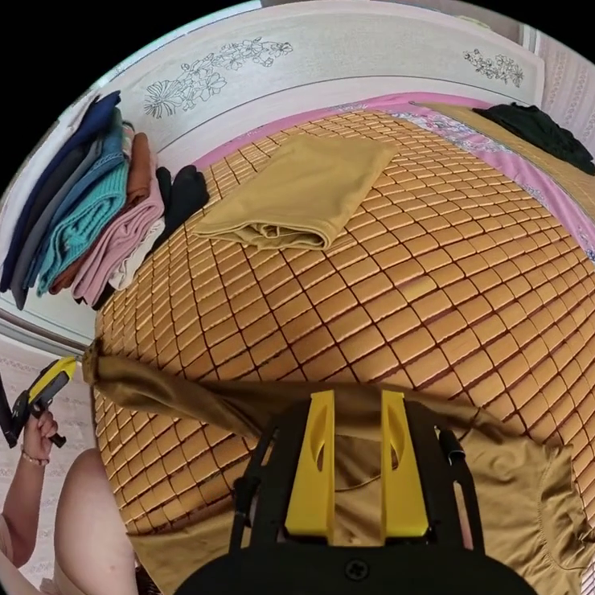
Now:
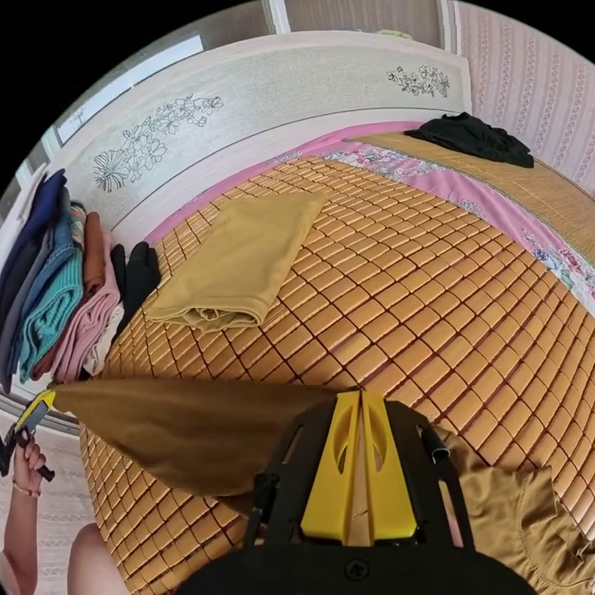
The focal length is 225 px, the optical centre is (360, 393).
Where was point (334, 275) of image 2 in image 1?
[405, 219]
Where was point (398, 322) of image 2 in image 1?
[464, 275]
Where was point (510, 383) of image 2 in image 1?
[553, 357]
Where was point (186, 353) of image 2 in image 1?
[234, 268]
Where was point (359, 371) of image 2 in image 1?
[424, 310]
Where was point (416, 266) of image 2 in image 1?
[484, 231]
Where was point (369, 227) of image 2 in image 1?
[439, 185]
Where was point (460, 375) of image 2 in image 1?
[514, 337]
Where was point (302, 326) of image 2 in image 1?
[370, 258]
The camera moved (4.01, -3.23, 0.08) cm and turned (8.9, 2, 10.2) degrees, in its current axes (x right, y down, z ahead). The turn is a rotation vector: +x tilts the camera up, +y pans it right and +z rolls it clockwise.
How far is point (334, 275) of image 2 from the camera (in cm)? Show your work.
Same point in image 1: (405, 219)
Lens distortion: too large to triangulate
Depth by eye ≈ 23.7 cm
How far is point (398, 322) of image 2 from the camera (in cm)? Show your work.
Same point in image 1: (464, 275)
Lens distortion: too large to triangulate
Depth by eye ≈ 21.6 cm
